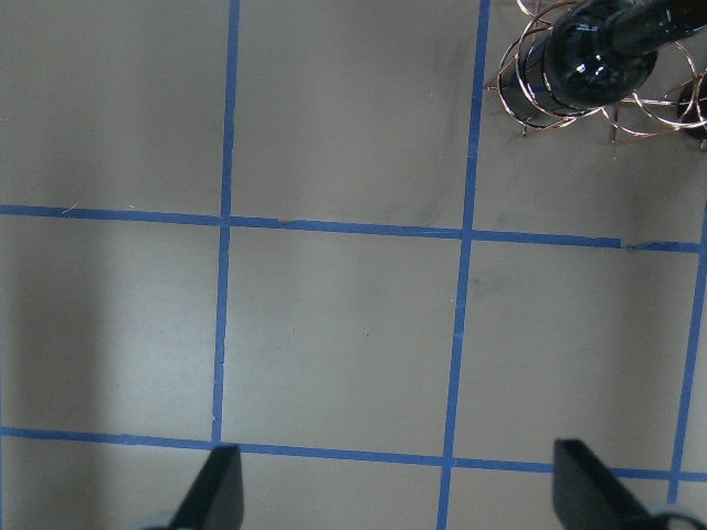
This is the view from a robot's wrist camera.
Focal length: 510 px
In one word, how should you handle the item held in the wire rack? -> Gently
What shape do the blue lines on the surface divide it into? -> Rectangles in a grid
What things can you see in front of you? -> I can see a dark bottle in a copper-coloured wire rack, part of another dark object in the rack, and a pale surface marked with blue lines.
From this vantage point, how far off is the spot near (536, 99), in centimeters? Reply in plain English. -> The distance from the camera to the spot near (536, 99) comes out to 39.1 cm.
How far is the spot at (78, 452) from where the picture was taken, in centimeters? Reply in plain English. -> In this image, the depth of the spot at (78, 452) is roughly 54.7 cm.
I want to know how far the spot at (365, 228) is from the camera. (in centimeters) Reply in plain English. -> From where the picture was taken, the spot at (365, 228) is about 51.5 cm away.
Estimate the extra distance from the camera to the spot at (405, 297) compared with the bottle near (597, 50). (in centimeters) Reply in plain English. -> The depth of the spot at (405, 297) exceeds that of the bottle near (597, 50) by 20.0 cm.
